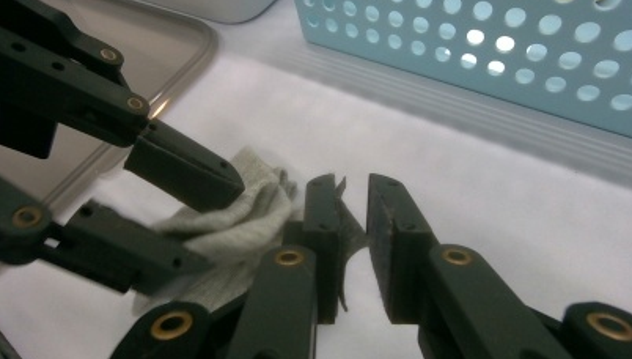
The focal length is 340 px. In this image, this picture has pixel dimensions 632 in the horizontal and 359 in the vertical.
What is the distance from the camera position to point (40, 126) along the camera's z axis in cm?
13.7

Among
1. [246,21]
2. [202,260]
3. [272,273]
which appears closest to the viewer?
[272,273]

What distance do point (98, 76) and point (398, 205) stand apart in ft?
0.360

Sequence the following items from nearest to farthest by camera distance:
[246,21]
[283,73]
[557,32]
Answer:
[557,32] → [283,73] → [246,21]

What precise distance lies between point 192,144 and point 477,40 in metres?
0.152

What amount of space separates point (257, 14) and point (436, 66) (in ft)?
0.510

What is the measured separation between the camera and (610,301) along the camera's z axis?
0.457ft

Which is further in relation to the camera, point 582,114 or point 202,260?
point 582,114

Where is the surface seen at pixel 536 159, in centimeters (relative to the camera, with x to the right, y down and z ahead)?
(11.6, -1.0, 17.8)

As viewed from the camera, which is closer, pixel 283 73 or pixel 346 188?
pixel 346 188

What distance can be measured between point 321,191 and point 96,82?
0.089 m

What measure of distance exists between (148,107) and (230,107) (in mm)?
110

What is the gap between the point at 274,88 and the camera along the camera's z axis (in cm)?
23.3

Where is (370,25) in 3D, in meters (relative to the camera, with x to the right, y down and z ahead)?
(0.033, -0.093, 0.206)

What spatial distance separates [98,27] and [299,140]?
0.235 m

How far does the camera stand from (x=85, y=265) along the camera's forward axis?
0.319ft

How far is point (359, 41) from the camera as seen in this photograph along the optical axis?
22.2 centimetres

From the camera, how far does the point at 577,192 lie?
6.50 inches

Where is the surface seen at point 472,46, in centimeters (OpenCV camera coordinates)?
(8.4, -7.1, 18.1)

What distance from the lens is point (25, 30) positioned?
115 mm

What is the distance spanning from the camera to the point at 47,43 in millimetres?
118

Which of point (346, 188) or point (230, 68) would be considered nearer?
point (346, 188)

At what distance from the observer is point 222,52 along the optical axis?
0.858 feet
